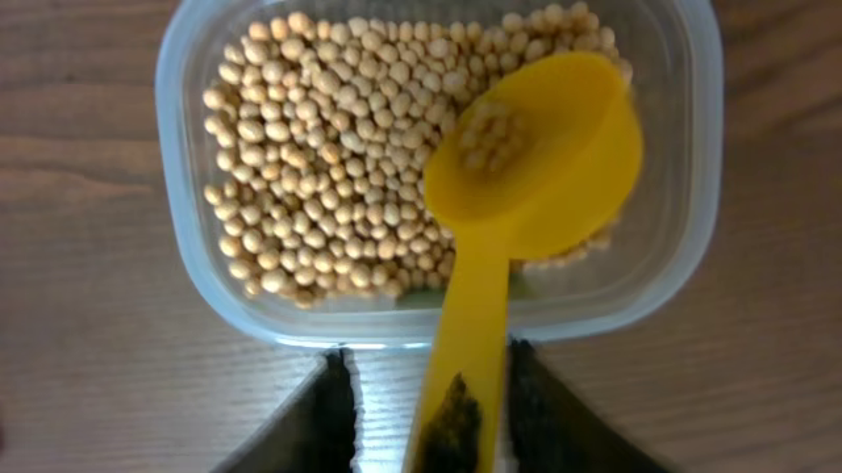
Hey, is the bright yellow scoop within 3.9 cm of your fingertips right now?
A. Yes B. No
B
How far is the container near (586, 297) displaced sideways from the gripper fingers?
A. 5 cm right B. 5 cm left
A
Tell me how far into the scene the container sits, measured from the camera.
A. 13 cm B. 9 cm
A
